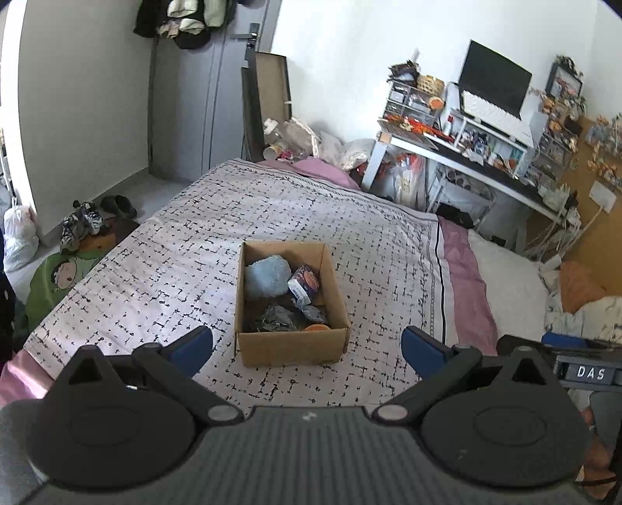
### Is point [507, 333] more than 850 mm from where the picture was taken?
No

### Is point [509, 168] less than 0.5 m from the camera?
No

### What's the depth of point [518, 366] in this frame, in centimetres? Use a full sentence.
Point [518, 366] sits 7.0 cm from the camera.

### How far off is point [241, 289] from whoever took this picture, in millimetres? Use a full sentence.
The z-distance from the camera to point [241, 289] is 448 mm.

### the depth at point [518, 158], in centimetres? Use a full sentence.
Seen from the camera, point [518, 158] lies at a depth of 101.3 cm.

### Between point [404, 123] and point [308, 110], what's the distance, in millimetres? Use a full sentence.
Taking depth into account, point [404, 123] and point [308, 110] are 523 mm apart.

